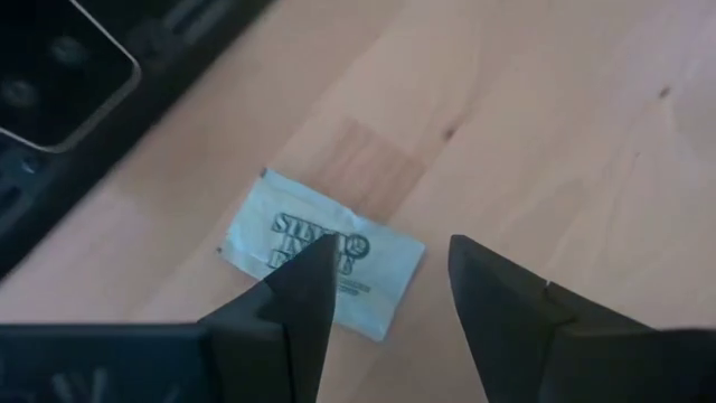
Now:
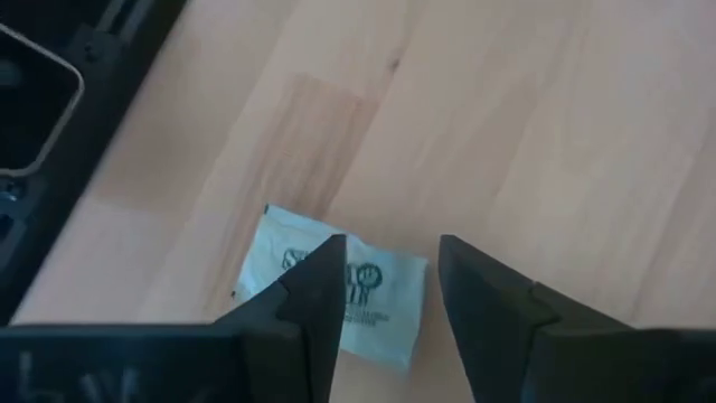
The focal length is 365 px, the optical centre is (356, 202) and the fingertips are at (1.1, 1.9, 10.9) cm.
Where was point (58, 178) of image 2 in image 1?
[81, 162]
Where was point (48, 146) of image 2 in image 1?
[87, 127]
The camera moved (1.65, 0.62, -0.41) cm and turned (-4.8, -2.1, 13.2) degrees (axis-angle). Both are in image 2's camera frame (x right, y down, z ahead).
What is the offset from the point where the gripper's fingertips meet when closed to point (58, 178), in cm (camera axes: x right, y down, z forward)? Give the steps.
Match in image 1: (81, 162)
Lens distortion: small
Without the rotation = (81, 162) rotated by (4.8, 2.1, -13.2) degrees = (95, 194)
Parallax in x = 95 - 58 = 37 px
Pixels from centre = 95 - 356 = -261 px
Depth = (focal length * move right - pixels from centre * move ahead) / parallax = (365 * 1.65 - (-261) * (-0.41)) / 37 = (602.25 - 107.01) / 37 = 495.24 / 37 = 13.4 cm
Right of the camera ~ -11.1 cm
Down from the camera ~ -0.9 cm
From the fingertips = (right, down, depth) - fingertips = (-11.1, -0.9, 13.4) - (1.1, 1.9, 10.9) = (-12.2, -2.8, 2.5) cm
Between the fingers? no
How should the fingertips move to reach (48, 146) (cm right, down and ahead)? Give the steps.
Match in image 1: (87, 127)
Lens distortion: small
Without the rotation = (87, 127) rotated by (4.8, 2.1, -13.2) degrees = (90, 159)
Parallax in x = 90 - 48 = 42 px
Pixels from centre = 90 - 356 = -266 px
Depth = (focal length * move right - pixels from centre * move ahead) / parallax = (365 * 1.65 - (-266) * (-0.41)) / 42 = (602.25 - 109.06) / 42 = 493.19 / 42 = 11.7 cm
Right of the camera = (x - centre x) * depth / focal length = (48 - 356) * 11.7 / 365 = -9.9 cm
Down from the camera = (y - centre y) * depth / focal length = (146 - 202) * 11.7 / 365 = -1.8 cm
From the fingertips = (right, down, depth) - fingertips = (-9.9, -1.8, 11.7) - (1.1, 1.9, 10.9) = (-11.0, -3.7, 0.8) cm
Between the fingers? no
